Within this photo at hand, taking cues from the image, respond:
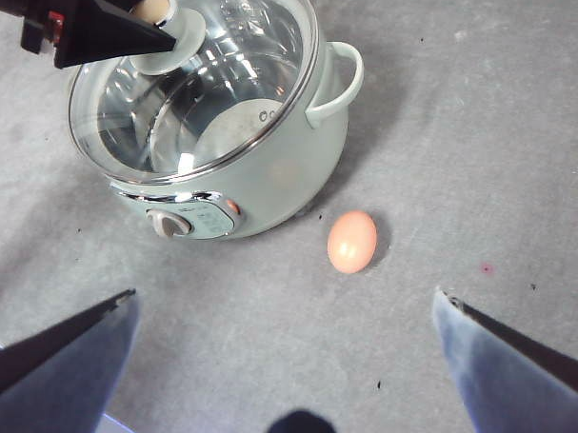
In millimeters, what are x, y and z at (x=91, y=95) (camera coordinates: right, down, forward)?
(-188, -116, 417)

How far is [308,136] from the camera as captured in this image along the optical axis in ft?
1.16

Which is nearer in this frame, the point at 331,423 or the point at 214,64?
the point at 331,423

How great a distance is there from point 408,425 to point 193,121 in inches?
14.57

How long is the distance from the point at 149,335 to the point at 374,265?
235 millimetres

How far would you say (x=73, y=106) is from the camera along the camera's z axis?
0.40 m

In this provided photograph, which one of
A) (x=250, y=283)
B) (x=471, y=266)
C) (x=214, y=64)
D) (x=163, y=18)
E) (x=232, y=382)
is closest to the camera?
(x=163, y=18)

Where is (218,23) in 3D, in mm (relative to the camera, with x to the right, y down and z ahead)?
(-68, -186, 417)

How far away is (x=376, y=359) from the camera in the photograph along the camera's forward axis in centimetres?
35.7

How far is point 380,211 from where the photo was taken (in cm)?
41.0

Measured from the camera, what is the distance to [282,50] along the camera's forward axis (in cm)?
41.7

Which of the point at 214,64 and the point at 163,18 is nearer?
the point at 163,18

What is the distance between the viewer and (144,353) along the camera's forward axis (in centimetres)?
42.7

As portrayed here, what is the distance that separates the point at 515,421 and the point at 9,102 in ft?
2.59

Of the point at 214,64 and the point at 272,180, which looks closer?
the point at 272,180

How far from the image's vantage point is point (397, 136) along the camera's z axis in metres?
0.44

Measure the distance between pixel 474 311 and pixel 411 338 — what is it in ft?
0.83

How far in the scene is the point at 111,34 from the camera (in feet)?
1.01

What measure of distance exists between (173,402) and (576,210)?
0.39 meters

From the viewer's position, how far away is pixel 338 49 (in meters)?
0.36

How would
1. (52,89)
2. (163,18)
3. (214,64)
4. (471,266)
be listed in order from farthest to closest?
(52,89) > (214,64) > (471,266) > (163,18)

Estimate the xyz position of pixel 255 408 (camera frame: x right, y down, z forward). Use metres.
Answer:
(-0.029, 0.166, 0.372)

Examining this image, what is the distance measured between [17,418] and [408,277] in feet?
1.10
